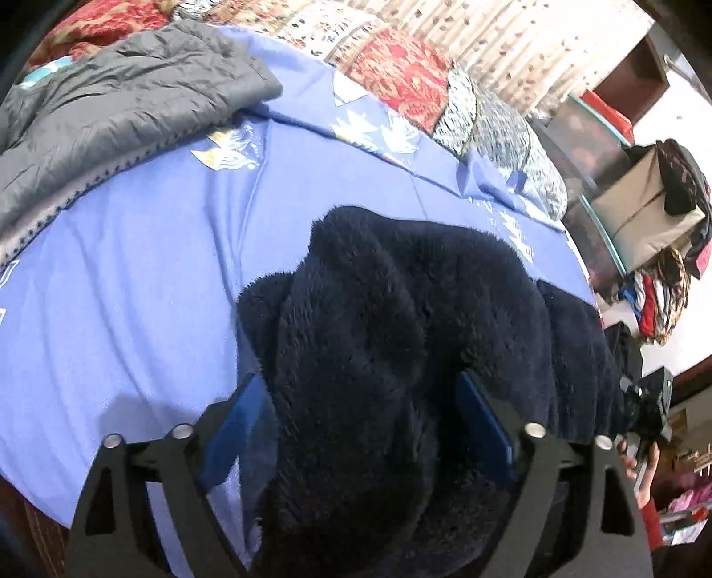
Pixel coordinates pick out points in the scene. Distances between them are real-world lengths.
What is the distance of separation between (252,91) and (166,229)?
25.1cm

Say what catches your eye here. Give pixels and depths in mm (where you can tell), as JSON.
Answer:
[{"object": "pale leaf-print curtain", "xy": [511, 40]}, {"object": "patchwork quilt", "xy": [400, 71], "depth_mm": 469}, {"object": "navy fleece garment", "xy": [400, 320]}, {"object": "periwinkle-blue sheet", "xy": [147, 248], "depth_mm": 202}, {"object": "rumpled grey quilted jacket", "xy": [111, 102]}]

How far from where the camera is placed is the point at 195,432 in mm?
66

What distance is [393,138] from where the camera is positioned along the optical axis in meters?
0.493

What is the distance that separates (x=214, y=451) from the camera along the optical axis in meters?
0.063

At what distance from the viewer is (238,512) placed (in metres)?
0.138

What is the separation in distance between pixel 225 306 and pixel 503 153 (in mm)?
783

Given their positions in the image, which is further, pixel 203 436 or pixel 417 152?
pixel 417 152

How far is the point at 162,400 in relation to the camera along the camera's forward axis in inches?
6.00

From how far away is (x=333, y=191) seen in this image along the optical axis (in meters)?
0.353

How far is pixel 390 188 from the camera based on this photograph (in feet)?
1.383

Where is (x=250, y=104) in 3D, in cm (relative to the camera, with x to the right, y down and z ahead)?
(-16.1, -30.2, 31.2)

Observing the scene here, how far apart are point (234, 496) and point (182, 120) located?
41.0 cm

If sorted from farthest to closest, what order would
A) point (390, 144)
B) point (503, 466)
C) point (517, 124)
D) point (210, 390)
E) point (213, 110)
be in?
point (517, 124) > point (390, 144) > point (213, 110) > point (210, 390) > point (503, 466)

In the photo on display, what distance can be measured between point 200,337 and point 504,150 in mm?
825

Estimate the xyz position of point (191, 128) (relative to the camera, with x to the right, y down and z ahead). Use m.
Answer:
(-0.228, -0.241, 0.269)

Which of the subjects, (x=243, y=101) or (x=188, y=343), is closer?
(x=188, y=343)

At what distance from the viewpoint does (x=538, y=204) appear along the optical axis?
714 mm
